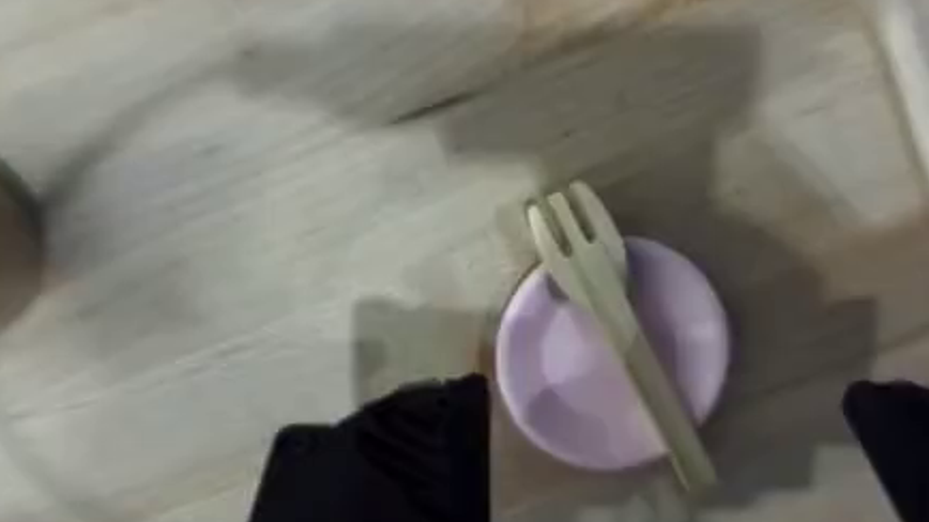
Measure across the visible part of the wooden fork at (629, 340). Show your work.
Actual size ≈ 11.2 cm
Edges: (549, 192), (709, 485)
Size in pixels = √((709 - 549)² + (485 - 192)²) = 334 px
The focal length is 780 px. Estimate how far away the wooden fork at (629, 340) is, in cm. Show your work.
Distance = focal length · actual size / size in pixels = 780 · 11.2 / 334 = 26.2 cm
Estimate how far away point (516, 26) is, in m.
0.245
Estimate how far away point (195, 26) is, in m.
0.236
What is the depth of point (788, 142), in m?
0.262
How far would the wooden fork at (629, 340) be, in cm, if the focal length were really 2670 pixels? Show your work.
Distance = focal length · actual size / size in pixels = 2670 · 11.2 / 334 = 89.5 cm
